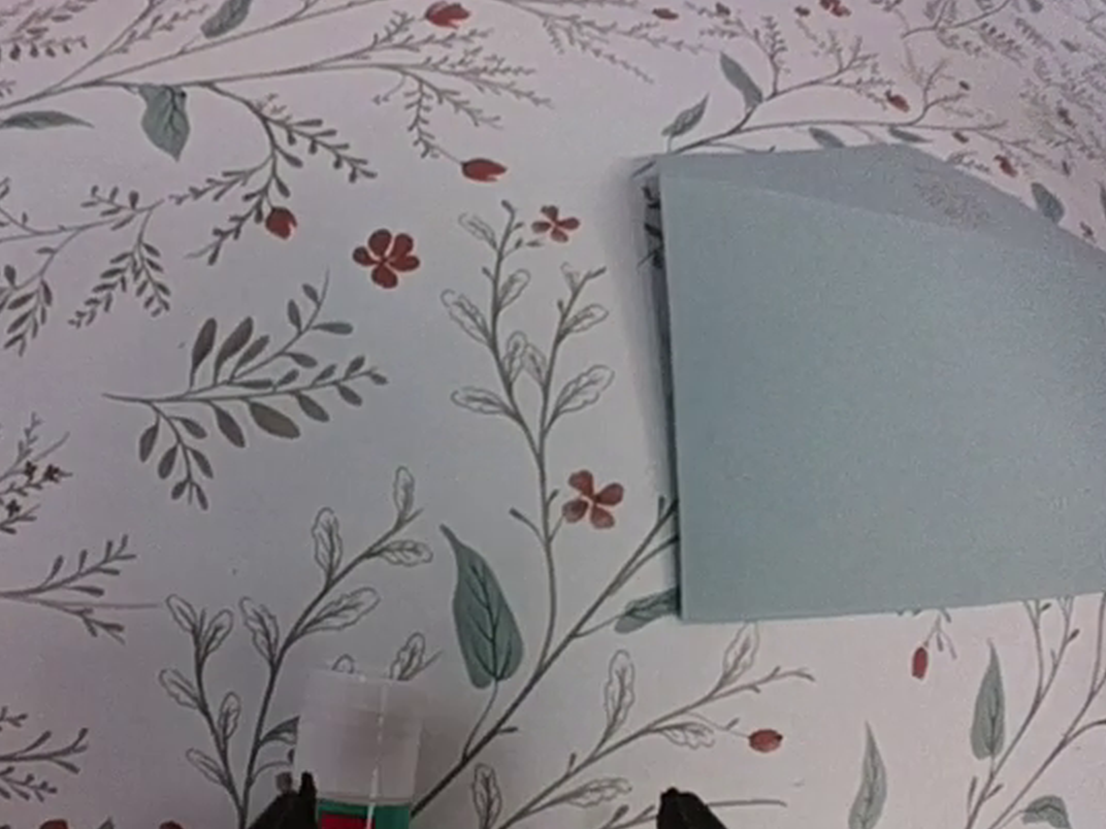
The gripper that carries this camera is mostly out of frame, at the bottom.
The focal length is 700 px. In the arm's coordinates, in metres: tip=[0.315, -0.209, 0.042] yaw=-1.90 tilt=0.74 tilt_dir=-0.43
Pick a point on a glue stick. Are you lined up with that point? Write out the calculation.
Glue stick: at (360, 722)
Going straight down, the gripper lands at: (468, 782)
Error right in the picture ≈ -0.021 m
Error up in the picture ≈ 0.014 m
Picture right, in the arm's axes = (cos(yaw), sin(yaw)) = (cos(-1.90), sin(-1.90)) = (-0.323, -0.946)
Picture up, in the arm's axes = (-sin(yaw), cos(yaw)) = (0.946, -0.323)
Move = error right * picture right + error up * picture up = -0.021 * (-0.323, -0.946) + 0.014 * (0.946, -0.323) = (0.020, 0.015) m
New position = tip + move = (0.315, -0.209) + (0.020, 0.015) = (0.335, -0.194) m
Distance to move = sqrt(0.020^2 + 0.015^2) = 0.025 m
Lined up (within 0.02 m)? 0.025 >= 0.02, so no
